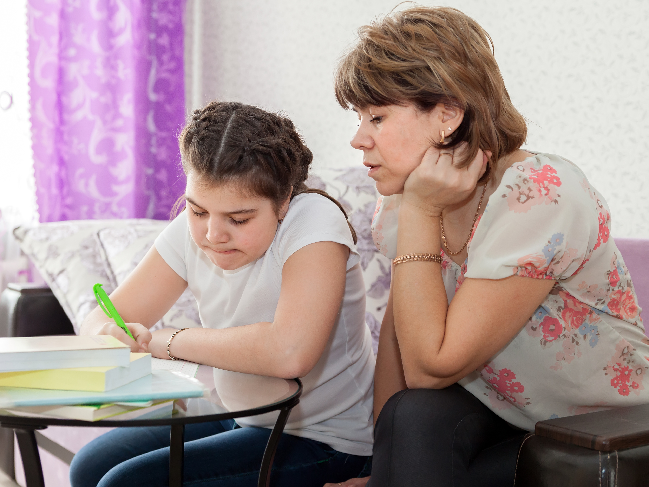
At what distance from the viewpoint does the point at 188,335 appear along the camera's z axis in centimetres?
102

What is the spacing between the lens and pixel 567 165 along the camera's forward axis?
0.92 m

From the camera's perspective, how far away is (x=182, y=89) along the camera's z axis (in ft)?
9.25

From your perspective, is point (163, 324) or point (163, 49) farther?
point (163, 49)

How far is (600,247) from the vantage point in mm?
897

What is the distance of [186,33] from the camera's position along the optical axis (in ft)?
9.58

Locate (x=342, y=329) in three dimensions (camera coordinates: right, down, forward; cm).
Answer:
(3, 16, 112)

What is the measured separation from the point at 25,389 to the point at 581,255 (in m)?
0.78

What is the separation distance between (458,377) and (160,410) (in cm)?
46

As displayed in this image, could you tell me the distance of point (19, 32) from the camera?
224 cm

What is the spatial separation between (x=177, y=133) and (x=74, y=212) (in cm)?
55

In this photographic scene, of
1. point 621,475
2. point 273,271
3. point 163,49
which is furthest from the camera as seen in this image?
point 163,49

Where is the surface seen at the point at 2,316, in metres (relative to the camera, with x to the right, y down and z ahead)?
(-0.96, 0.22, 1.73)

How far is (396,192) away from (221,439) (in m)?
0.52

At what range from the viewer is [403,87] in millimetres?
938

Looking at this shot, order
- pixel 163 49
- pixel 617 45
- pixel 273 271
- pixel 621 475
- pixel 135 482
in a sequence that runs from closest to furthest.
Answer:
pixel 621 475, pixel 135 482, pixel 273 271, pixel 617 45, pixel 163 49

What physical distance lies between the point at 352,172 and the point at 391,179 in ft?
2.49

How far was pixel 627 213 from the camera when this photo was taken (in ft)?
5.11

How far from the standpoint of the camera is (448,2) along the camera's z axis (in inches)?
73.4

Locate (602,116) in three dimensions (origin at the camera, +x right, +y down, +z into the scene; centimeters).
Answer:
(74, -34, 156)

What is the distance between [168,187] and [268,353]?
1.98m

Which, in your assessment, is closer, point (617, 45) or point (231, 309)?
point (231, 309)

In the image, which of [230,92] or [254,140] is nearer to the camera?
[254,140]
